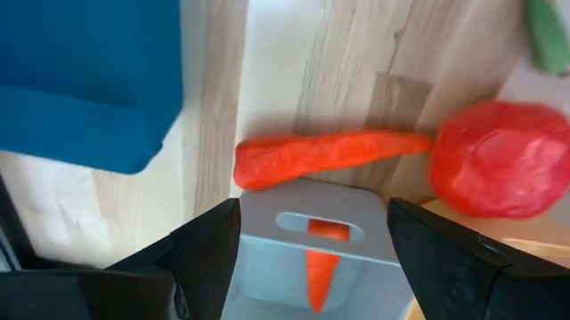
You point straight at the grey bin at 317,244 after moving 0.8 centimetres right and 5.3 centimetres down.
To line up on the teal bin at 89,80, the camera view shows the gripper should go up.
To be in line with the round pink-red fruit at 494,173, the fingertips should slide 11.0 centimetres right.
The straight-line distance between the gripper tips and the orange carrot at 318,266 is 16.8 centimetres.
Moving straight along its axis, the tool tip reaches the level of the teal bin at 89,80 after 13.4 centimetres.
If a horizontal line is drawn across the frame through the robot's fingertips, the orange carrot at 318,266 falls below it.
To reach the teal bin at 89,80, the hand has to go left.
